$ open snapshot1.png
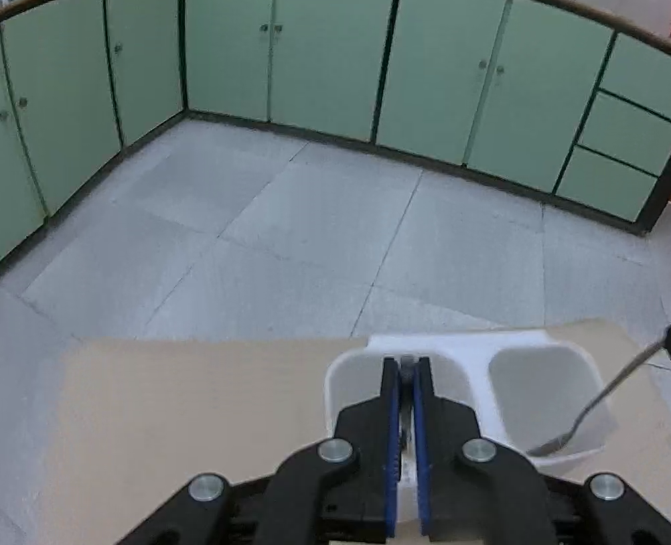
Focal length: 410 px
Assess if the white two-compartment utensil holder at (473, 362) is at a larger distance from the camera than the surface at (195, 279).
nope
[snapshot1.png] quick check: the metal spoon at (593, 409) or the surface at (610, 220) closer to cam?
metal spoon at (593, 409)
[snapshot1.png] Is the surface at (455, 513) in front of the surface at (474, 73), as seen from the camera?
yep
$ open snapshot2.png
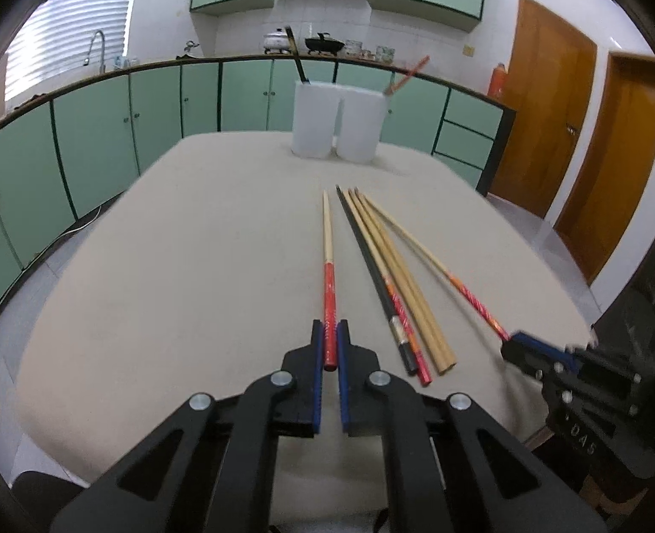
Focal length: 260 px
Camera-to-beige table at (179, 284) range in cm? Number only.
17.3
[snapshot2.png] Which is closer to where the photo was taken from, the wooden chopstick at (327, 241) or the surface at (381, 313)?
surface at (381, 313)
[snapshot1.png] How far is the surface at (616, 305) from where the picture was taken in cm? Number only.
109.3
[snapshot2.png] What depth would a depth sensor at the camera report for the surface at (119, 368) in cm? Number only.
11.4
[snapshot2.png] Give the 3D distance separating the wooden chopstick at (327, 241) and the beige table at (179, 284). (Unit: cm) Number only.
12.1
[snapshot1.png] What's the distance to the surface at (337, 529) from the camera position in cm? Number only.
6.3
